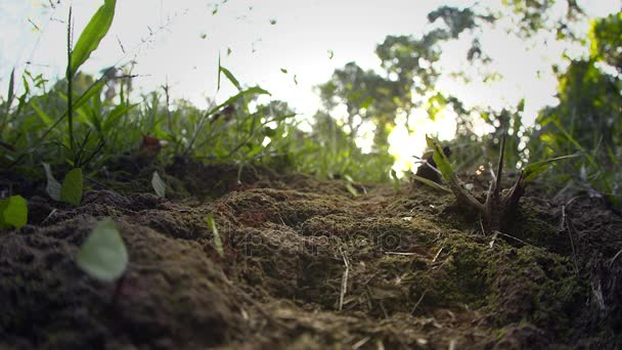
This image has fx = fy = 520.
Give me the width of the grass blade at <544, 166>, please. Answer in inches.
About 0.3 in.
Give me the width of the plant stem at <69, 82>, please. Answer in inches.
About 0.1 in.
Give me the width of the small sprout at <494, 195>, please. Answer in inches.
About 3.1 in.
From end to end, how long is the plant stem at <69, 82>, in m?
About 0.104 m.
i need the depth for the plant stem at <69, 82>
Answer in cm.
About 35.4 cm.
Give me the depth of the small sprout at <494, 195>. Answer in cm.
About 37.8 cm.
